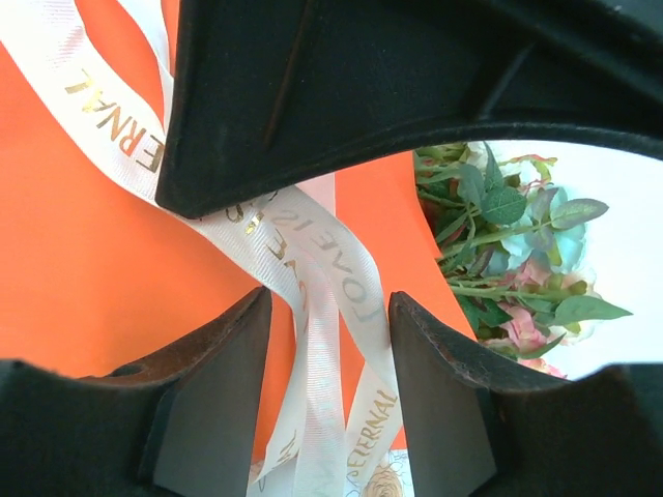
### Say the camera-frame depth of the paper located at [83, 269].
The camera is 13.1 centimeters from the paper located at [83, 269].

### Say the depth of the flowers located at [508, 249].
The camera is 30.6 centimeters from the flowers located at [508, 249].

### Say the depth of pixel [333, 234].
The camera is 13.0 centimeters from pixel [333, 234].

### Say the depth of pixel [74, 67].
The camera is 14.0 centimeters from pixel [74, 67].

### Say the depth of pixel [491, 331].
The camera is 30.0 centimeters from pixel [491, 331].

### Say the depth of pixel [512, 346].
The camera is 29.7 centimeters from pixel [512, 346].

